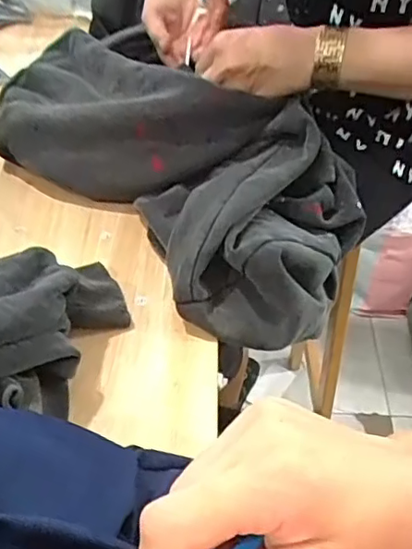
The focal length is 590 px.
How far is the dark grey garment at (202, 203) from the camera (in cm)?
56.6
